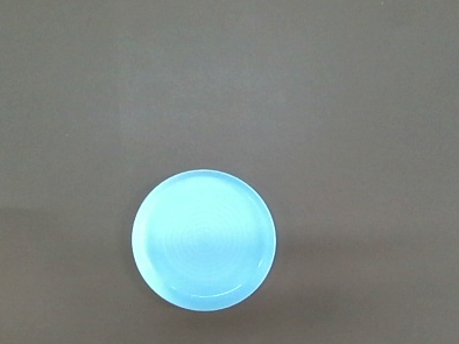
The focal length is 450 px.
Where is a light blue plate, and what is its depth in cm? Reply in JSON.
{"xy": [204, 233], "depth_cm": 59.0}
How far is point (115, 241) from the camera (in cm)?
59.5
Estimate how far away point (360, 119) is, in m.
0.573
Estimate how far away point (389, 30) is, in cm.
55.7
